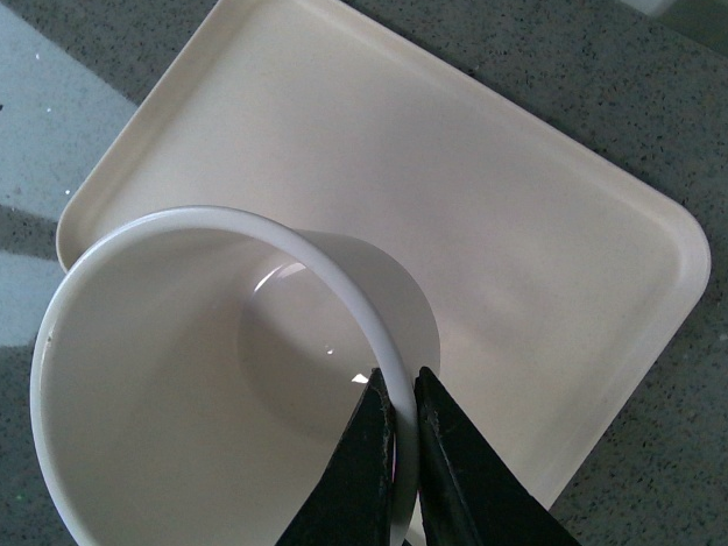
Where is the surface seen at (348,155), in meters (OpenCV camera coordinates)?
(-0.009, -0.066, 0.262)

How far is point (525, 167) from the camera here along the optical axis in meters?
0.247

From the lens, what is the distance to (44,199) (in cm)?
28.6

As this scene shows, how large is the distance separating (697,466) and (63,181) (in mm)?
383

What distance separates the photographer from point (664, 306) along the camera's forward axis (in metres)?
0.227

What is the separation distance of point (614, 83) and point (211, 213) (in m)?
0.246

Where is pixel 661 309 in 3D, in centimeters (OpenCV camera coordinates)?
(14.7, 1.8, 22.7)

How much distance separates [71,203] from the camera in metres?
0.268

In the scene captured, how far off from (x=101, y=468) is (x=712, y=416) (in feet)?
0.849

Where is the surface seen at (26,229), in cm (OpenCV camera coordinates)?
(-20.8, -2.7, 28.4)

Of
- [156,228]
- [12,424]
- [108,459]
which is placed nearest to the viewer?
[156,228]

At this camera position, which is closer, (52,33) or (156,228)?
(156,228)

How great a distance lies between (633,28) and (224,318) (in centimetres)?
26.3

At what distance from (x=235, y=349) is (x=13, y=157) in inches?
8.92

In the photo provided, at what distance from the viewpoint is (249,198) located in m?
0.266

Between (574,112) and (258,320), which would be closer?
(258,320)

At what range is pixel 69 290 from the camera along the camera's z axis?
105 millimetres

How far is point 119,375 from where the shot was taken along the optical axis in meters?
0.130

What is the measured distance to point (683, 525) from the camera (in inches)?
8.51

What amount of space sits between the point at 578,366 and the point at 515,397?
3.5cm

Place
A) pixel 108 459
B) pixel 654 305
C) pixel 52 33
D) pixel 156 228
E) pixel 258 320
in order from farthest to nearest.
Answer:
pixel 52 33 > pixel 654 305 > pixel 258 320 > pixel 108 459 > pixel 156 228

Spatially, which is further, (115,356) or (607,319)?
(607,319)

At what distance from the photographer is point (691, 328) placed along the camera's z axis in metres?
0.228
